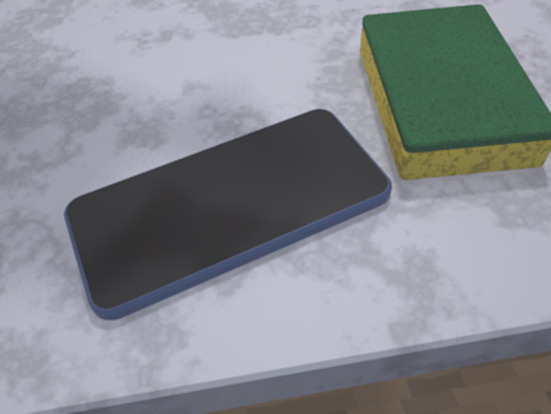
> Need the closer of the phone @ (219, 210) and point (284, 372) to the camera.
Point (284, 372) is nearer.
> How far would I have to move to get from point (285, 179) to the sponge @ (452, 93) in a straight line (inches)?
Just about 3.7 inches.
> Measure the straight-line distance from the phone @ (219, 210) to point (190, 202). Measure in inches.
Roughly 0.6 inches in a straight line.
> distance from camera to the sponge @ (452, 93) (inches)?
Its depth is about 10.1 inches.
> Quick one: depth of point (121, 259) (inches)?
I'd say 8.9 inches.
> What is the distance between the camera and point (285, 179) (inches)?
Depth: 9.9 inches.
> Depth to point (473, 61), please. Measure in inches.
Maybe 10.7 inches.
